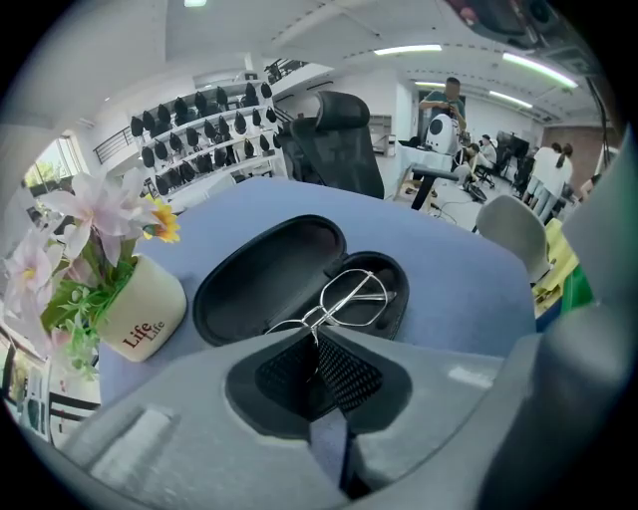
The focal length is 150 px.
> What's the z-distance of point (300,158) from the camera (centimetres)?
Point (300,158) sits about 157 cm away.
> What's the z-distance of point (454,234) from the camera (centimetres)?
The depth is 20 cm.
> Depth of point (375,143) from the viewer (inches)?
159 in.
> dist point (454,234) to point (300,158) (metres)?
I get 1.78 m.
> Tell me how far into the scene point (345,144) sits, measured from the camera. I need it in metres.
About 0.61 m.
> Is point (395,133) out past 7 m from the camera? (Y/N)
N
